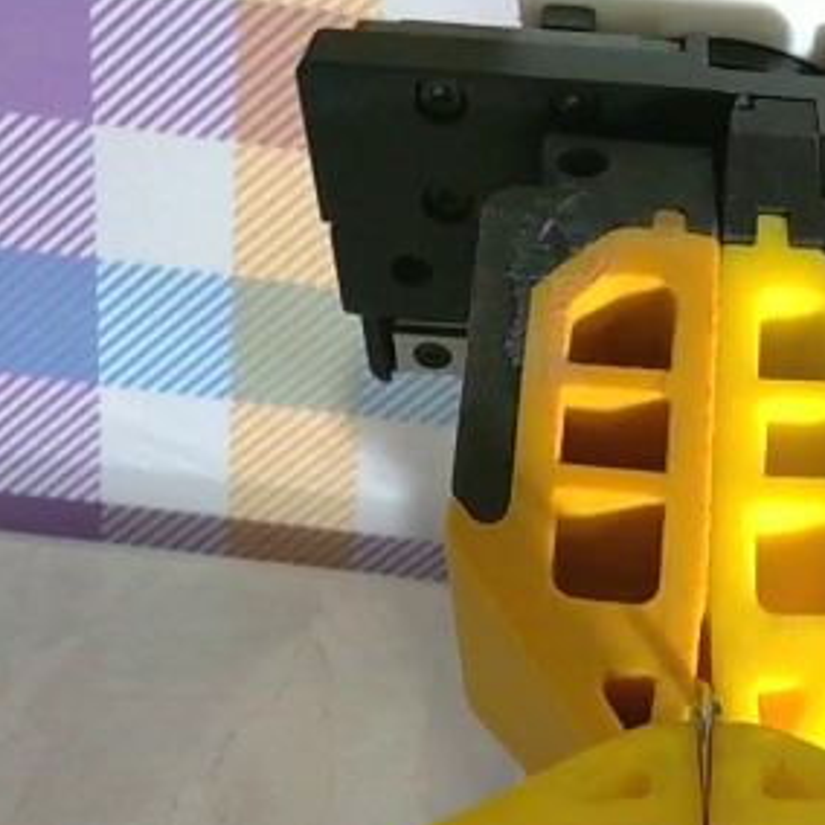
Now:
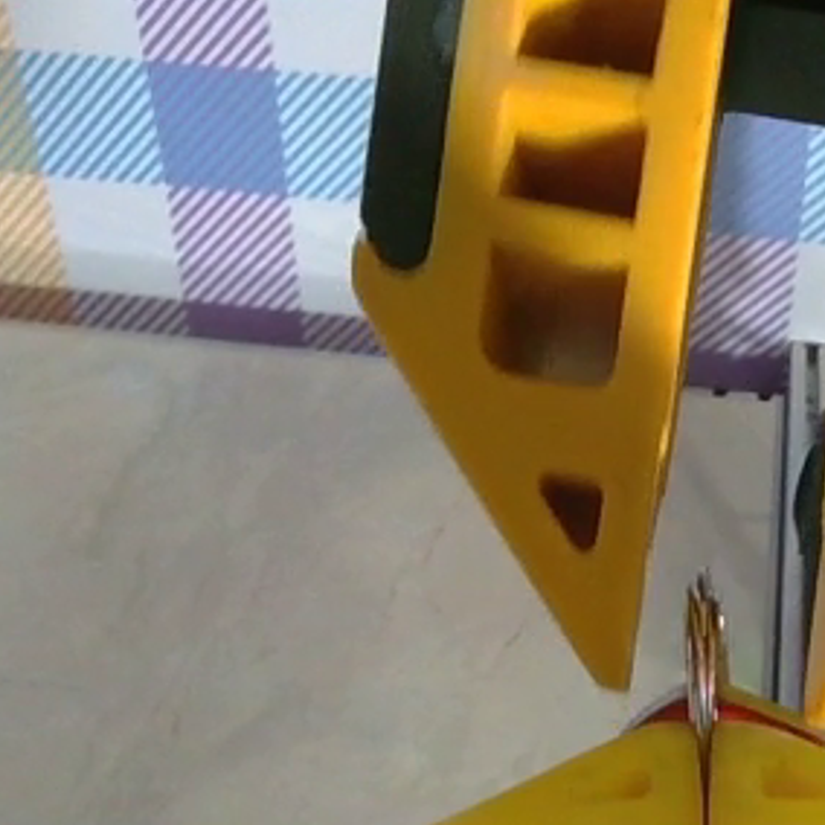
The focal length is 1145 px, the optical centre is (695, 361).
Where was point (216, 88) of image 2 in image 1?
[32, 273]
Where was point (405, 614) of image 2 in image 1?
out of view
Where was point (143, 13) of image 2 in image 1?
out of view
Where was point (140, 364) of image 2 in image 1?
out of view
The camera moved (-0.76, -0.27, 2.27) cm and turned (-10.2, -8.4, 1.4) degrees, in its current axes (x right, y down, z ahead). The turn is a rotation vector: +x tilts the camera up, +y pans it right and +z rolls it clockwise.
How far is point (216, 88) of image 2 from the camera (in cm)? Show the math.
Match in image 1: (32, 273)
Lens distortion: small
Corrected for the turn = (32, 273) rotated by (10.2, 8.4, -1.4) degrees = (221, 90)
Parallax in x = 221 − 216 = 5 px, too small to triangulate
Depth ≈ 75.4 cm
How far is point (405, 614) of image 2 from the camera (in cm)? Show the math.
Match in image 1: out of view, so can't triangulate
Depth ≈ 54.4 cm
